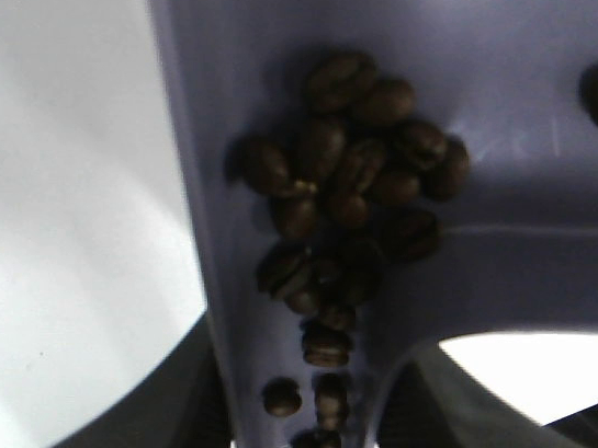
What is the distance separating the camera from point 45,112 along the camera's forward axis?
11.2 cm

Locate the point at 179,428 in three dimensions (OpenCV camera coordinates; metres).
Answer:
(-0.016, 0.027, 0.073)

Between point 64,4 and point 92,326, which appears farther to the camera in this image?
point 92,326

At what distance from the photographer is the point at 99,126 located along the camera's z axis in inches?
4.55

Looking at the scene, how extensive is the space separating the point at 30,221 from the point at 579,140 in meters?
0.122

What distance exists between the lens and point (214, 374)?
9.3 centimetres

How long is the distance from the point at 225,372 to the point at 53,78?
6.7 cm

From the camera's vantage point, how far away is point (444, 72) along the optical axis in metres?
0.102

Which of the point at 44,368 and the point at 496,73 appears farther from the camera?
the point at 44,368

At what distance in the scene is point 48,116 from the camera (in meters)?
0.112

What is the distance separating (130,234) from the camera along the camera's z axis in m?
0.135

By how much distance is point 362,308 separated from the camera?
0.120m

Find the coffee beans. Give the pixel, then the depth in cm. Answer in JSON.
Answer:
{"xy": [352, 182], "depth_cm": 10.6}

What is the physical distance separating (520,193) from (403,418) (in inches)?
2.11

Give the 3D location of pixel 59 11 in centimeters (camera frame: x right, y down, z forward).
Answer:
(-4.4, -4.0, 10.0)

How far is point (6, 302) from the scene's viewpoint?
0.142 m

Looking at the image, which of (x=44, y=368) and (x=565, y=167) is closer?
(x=565, y=167)

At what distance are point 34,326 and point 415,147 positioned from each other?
0.372ft
